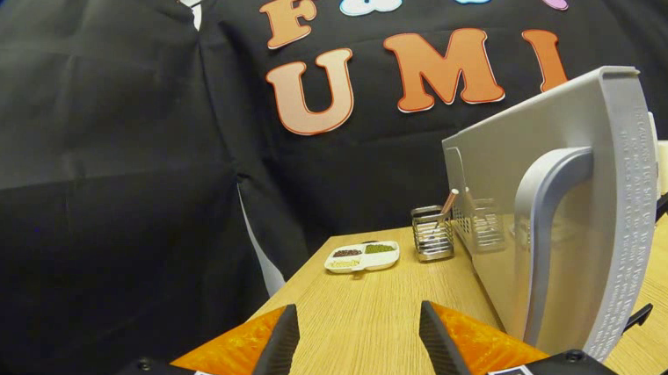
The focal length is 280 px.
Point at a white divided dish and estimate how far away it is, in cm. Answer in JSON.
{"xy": [367, 260], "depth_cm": 61.5}
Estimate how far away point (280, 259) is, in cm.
115.5
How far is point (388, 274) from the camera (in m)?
0.544
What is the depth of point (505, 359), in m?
0.073
